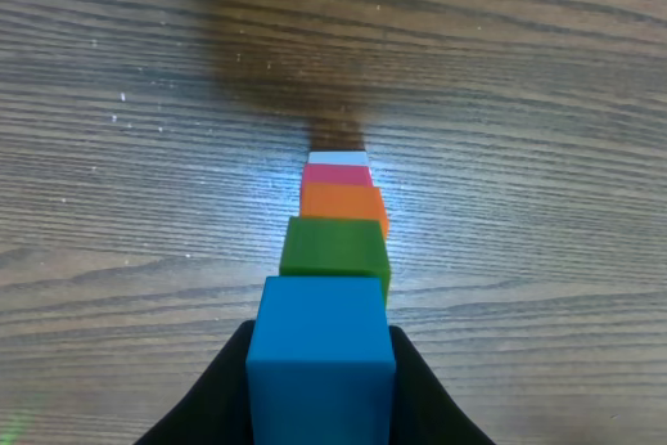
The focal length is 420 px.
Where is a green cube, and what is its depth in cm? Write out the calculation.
Position in the image: (336, 247)
Opposite edges: (285, 239), (388, 262)
Size in pixels = √((388 − 285)² + (262 − 239)²) = 106 px
True size ≈ 2.6 cm
Distance from the camera = focal length × true size / size in pixels = 420 × 2.6 / 106 = 10.3 cm
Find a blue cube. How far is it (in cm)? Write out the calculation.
Position in the image: (320, 365)
Opposite edges: (247, 360), (393, 360)
Size in pixels = 393 − 247 = 146 px
True size ≈ 2.5 cm
Distance from the camera = focal length × true size / size in pixels = 420 × 2.5 / 146 = 7.2 cm
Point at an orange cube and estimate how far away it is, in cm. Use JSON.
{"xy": [329, 201], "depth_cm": 12.3}
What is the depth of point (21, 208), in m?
0.202
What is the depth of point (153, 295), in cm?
22.2
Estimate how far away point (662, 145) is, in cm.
18.7
